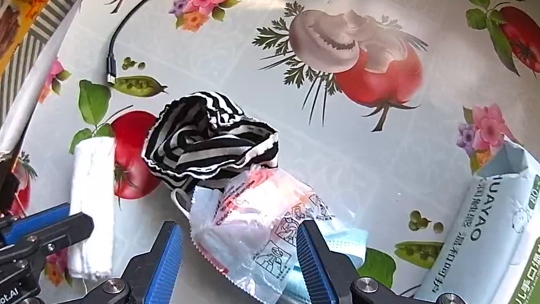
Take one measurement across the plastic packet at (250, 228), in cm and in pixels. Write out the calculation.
Real size ~ 6.0 cm
Opposite edges: (215, 266), (298, 180)
Apparent size = sqrt((298 - 215)**2 + (266 - 180)**2) = 120 px
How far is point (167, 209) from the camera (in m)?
0.197
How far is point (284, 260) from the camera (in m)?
0.135
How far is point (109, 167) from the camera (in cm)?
19.7
